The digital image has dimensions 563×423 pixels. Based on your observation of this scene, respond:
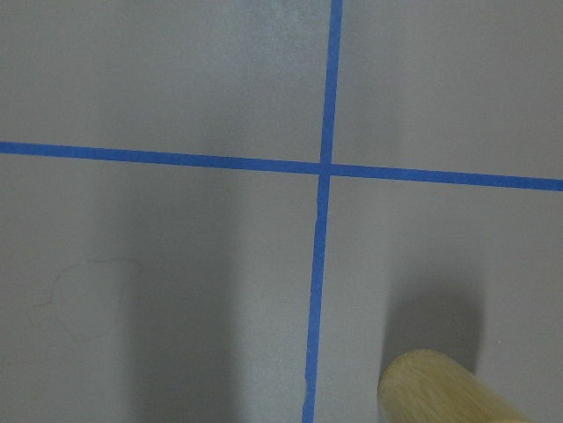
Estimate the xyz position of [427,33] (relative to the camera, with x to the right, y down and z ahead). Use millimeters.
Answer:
(127, -154, 355)

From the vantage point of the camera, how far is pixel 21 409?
34.9 centimetres

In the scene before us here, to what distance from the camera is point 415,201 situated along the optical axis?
0.354 metres

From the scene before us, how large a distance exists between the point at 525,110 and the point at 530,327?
189 millimetres

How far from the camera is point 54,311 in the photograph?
35.1 cm

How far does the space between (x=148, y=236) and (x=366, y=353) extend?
0.704ft

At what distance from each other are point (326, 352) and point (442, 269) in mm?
123

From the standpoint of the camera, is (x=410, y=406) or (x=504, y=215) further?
(x=504, y=215)

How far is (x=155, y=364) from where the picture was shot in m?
0.351

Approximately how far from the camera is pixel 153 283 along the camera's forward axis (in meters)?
0.352

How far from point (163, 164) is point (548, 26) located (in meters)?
0.359

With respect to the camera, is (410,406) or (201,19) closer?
(410,406)

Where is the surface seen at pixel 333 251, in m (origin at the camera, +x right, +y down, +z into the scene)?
(0.044, 0.036, 0.353)

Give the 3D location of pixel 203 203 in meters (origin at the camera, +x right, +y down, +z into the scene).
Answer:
(-0.068, -0.006, 0.353)

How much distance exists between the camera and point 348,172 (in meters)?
0.354

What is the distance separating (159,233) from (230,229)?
2.43 inches

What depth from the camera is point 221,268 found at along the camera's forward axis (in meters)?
0.352

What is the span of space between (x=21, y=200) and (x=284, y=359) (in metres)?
0.266

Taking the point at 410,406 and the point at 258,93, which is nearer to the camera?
the point at 410,406

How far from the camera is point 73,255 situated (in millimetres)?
351

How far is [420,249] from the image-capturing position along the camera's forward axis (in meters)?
0.354
